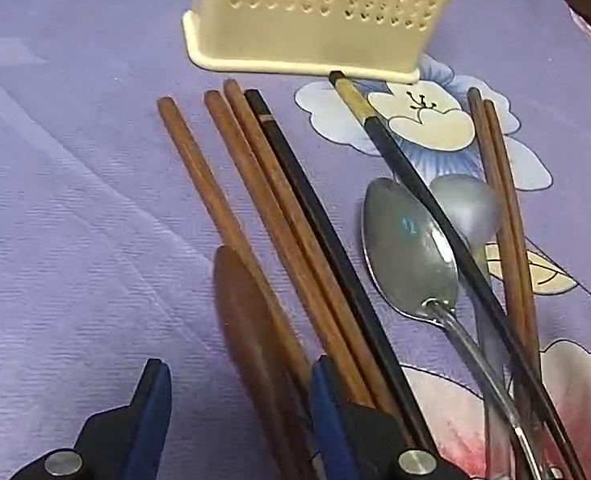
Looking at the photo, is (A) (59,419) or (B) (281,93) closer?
(A) (59,419)

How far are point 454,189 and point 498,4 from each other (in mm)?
308

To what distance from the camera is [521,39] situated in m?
0.365

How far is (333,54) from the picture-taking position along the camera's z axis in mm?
248

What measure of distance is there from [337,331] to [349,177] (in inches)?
3.05

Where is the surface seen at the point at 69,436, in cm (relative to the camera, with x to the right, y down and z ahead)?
(-6.1, 5.5, 11.9)

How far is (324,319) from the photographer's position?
15.9cm

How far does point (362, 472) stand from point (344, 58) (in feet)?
0.724

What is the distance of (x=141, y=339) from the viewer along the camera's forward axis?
143mm

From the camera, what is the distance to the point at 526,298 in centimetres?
18.8

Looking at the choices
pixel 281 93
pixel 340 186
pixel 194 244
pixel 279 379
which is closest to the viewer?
pixel 279 379

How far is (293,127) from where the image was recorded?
0.221m

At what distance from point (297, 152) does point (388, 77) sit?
9.2 centimetres

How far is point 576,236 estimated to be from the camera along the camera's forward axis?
22.6 cm

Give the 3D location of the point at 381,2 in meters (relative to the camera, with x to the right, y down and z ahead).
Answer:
(0.045, -0.118, 0.225)

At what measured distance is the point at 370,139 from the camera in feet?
0.753

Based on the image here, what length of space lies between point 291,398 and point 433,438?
1.92 inches

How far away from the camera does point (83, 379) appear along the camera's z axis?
130mm

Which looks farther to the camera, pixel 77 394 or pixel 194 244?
pixel 194 244

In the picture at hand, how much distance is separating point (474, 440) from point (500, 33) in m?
0.337

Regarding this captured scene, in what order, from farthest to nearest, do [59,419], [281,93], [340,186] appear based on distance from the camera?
1. [281,93]
2. [340,186]
3. [59,419]

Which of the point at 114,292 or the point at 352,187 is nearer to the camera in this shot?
the point at 114,292

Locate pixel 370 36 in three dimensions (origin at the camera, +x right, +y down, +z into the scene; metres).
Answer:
(0.041, -0.106, 0.243)
